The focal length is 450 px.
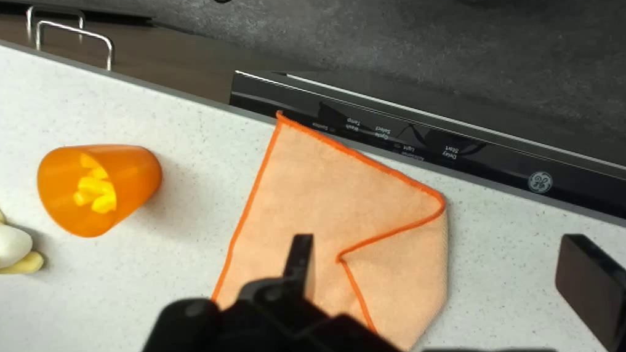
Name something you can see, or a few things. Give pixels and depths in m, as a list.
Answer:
- orange cup (130,173): 0.405 m
- dishwasher (541,183): 0.396 m
- pale orange towel (319,180): 0.401 m

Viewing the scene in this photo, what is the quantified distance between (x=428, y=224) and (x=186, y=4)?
3.654 feet

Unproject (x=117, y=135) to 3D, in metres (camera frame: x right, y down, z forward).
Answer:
(-0.191, -0.040, 0.460)

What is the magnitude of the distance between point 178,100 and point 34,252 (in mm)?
268

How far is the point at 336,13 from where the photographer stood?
1140mm

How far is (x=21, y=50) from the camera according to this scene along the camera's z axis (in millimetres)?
472

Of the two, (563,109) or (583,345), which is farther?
(563,109)

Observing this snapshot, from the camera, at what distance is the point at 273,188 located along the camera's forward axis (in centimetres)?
41.7

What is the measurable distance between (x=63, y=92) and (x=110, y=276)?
7.81 inches

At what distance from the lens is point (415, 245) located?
1.251ft

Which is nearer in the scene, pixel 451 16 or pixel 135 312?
pixel 135 312

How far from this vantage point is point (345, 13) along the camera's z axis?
113.4 centimetres

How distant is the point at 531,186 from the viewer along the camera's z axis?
0.399m

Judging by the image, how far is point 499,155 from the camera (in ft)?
1.334

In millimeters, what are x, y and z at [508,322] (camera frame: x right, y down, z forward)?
(173, 130, 383)

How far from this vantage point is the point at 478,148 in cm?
41.1

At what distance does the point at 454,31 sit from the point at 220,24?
61.2cm

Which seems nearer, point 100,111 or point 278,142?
point 278,142
